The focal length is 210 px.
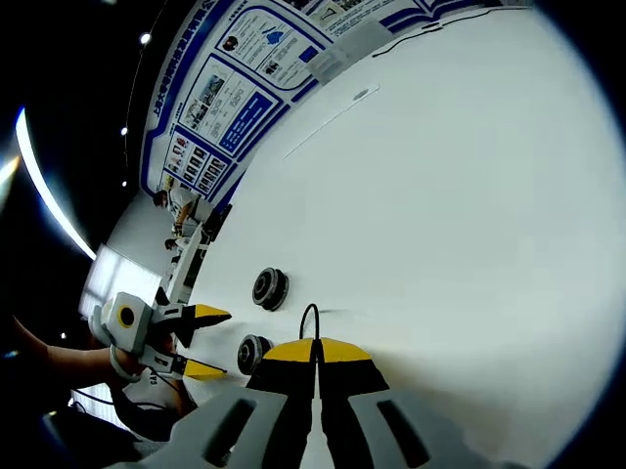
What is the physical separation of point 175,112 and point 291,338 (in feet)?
10.32

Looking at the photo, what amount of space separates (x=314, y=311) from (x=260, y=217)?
0.27 metres

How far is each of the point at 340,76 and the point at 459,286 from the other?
3.038 feet

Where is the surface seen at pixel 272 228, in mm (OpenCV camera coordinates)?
(-67, -20, 307)

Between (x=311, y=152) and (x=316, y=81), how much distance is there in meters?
1.94

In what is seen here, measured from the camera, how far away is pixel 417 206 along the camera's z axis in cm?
13.3

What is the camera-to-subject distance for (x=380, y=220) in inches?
6.05

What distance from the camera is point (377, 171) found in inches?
7.34

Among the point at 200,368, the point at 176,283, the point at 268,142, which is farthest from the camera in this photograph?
the point at 176,283

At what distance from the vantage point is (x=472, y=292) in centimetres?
8.0

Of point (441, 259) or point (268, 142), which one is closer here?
point (441, 259)

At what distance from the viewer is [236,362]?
203 mm

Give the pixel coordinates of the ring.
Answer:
[308, 318]

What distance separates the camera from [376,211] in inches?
6.40

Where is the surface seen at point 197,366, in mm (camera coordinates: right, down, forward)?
(-128, 135, 164)

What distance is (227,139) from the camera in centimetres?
233.8

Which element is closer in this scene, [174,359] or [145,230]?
[174,359]

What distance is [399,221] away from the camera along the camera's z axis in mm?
140
